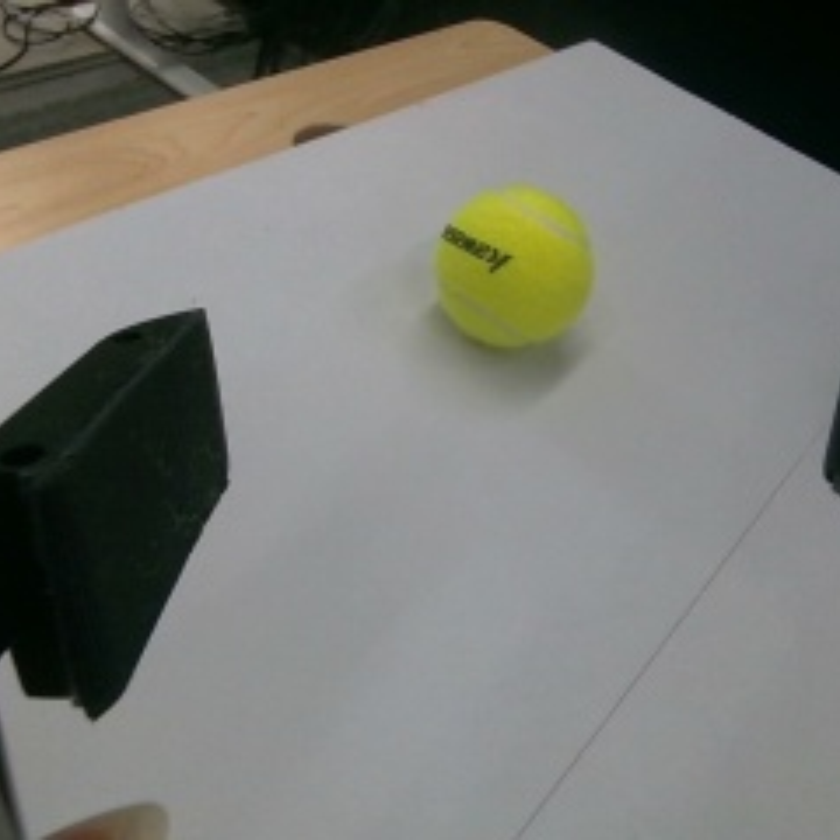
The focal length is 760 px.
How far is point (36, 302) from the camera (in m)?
0.299
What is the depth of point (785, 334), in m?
0.386
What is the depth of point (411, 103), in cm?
51.5
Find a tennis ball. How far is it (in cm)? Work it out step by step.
Position in the image: (512, 260)
Opposite edges: (435, 266), (593, 266)
Size in the image = 593 − 435 = 158 px
True size ≈ 6.3 cm
Distance = focal length × true size / size in the image = 760 × 6.3 / 158 = 30.3 cm
